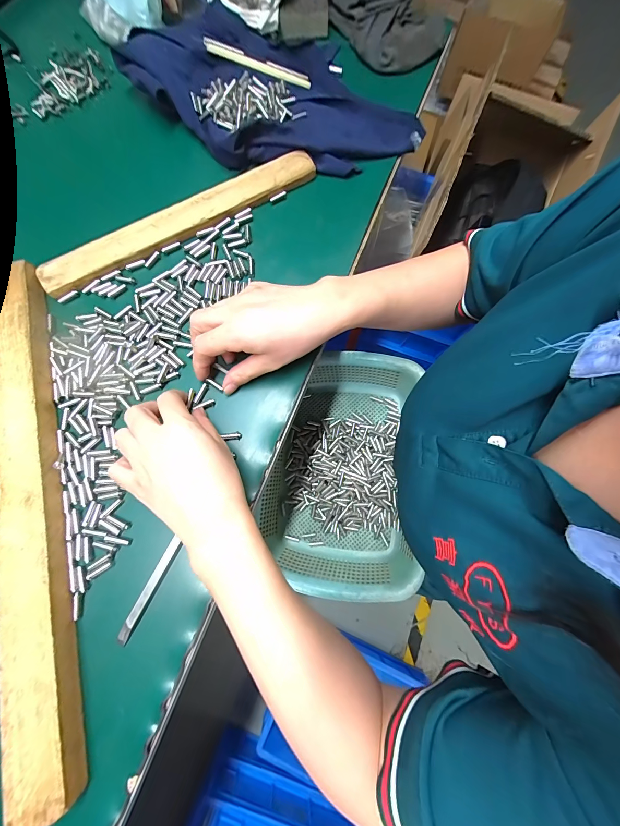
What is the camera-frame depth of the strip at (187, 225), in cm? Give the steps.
Opposite edges: (41, 286), (312, 161)
Physical size across the view ≈ 33.0 cm
Apparent size = √((312 − 41)² + (286 − 161)²) = 298 px
Focal length ≈ 300 px
Distance from the camera = focal length × physical size / apparent size = 300 × 33.0 / 298 = 33.2 cm
